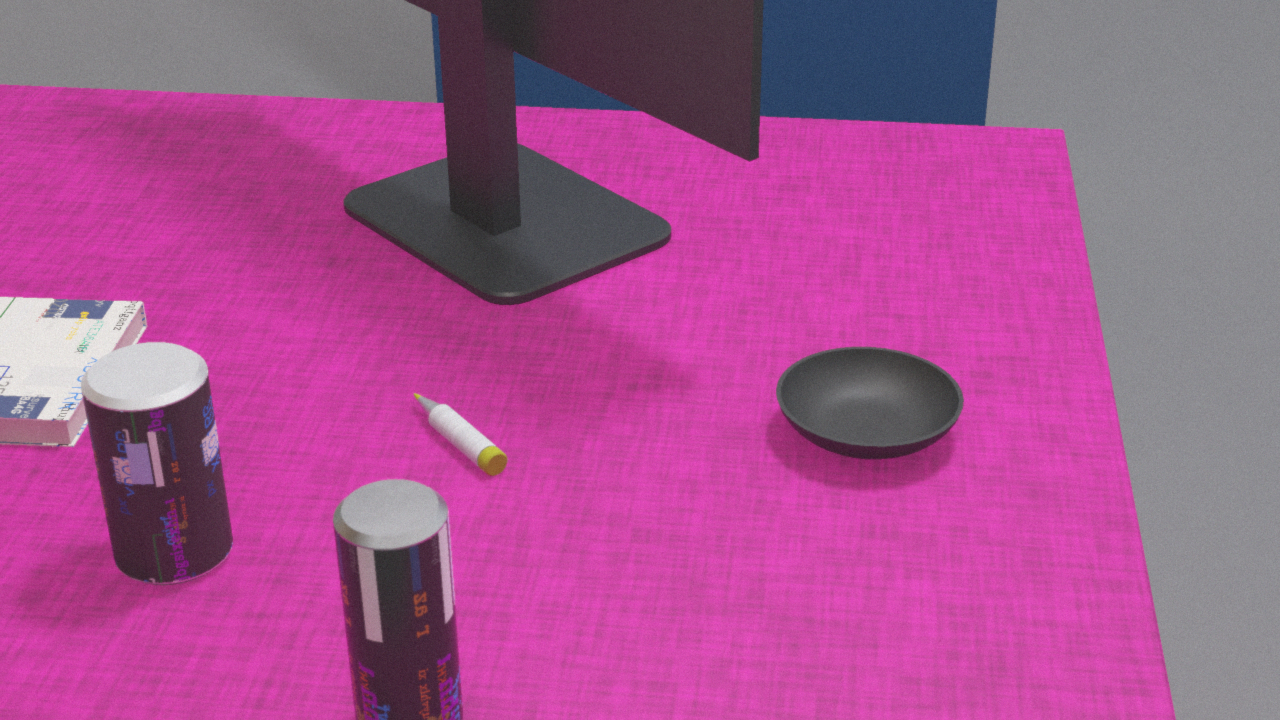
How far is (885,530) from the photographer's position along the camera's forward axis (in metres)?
1.057

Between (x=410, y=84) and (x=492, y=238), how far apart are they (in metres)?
1.935

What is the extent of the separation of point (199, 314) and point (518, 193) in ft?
0.809

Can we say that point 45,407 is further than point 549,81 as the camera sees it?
No

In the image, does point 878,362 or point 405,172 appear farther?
point 405,172

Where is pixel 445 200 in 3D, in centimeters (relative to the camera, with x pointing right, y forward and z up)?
(-14.8, 140.4, 12.2)

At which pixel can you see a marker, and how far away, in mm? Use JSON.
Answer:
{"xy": [464, 436], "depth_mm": 1116}

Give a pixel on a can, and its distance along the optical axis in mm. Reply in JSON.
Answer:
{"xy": [158, 462], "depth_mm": 972}

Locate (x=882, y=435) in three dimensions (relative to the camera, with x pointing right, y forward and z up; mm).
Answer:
(150, 1134, -47)

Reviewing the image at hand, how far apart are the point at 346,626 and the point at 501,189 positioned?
0.530 metres

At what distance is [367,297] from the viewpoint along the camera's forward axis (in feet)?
4.249

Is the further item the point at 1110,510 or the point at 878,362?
the point at 878,362

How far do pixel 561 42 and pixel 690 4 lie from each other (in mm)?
145

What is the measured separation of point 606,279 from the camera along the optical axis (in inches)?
51.80

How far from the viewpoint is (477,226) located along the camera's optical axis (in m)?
1.366

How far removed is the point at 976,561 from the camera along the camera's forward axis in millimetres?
1032

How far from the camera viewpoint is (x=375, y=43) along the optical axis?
338.8 centimetres

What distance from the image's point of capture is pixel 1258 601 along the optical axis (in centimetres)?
198.3

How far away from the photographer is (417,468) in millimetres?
1114
